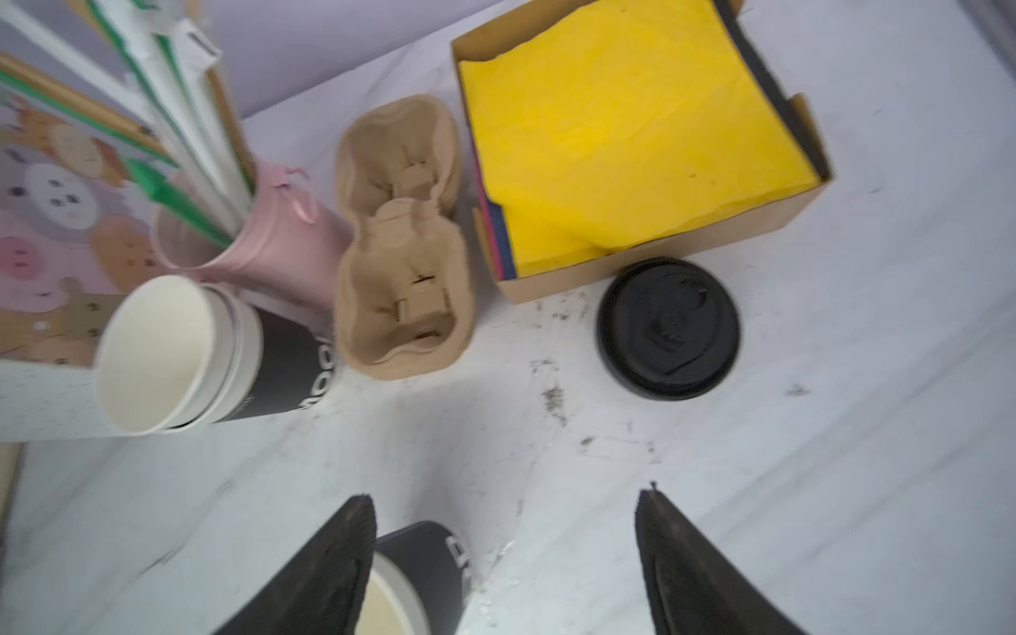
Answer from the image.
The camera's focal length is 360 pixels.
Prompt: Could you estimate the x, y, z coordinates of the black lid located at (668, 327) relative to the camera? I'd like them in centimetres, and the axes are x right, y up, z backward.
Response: (10.3, -1.2, -22.1)

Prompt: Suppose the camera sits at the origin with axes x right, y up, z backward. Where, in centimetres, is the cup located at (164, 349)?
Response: (-22.5, -2.6, -23.7)

